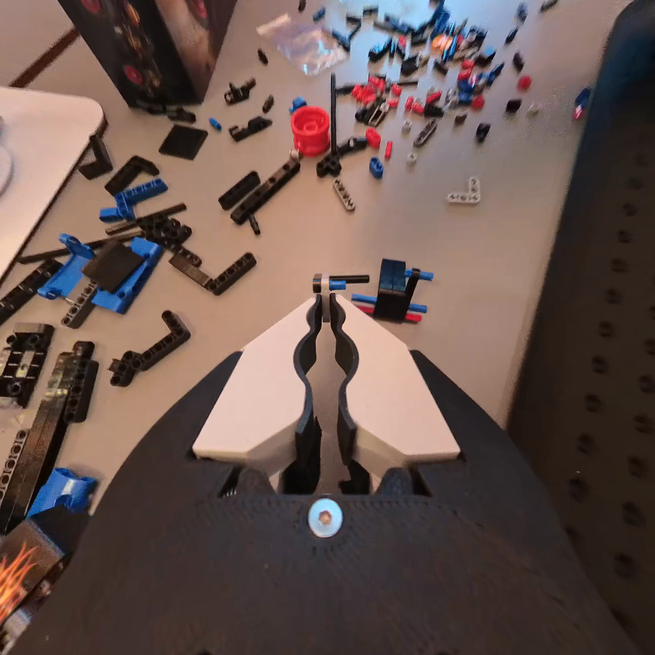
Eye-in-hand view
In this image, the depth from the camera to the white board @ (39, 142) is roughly 0.245 m.
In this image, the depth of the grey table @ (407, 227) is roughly 0.203 m.
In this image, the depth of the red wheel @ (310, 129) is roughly 0.218 m.
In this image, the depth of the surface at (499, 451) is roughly 0.064 m.
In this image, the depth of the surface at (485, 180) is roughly 0.212 m.
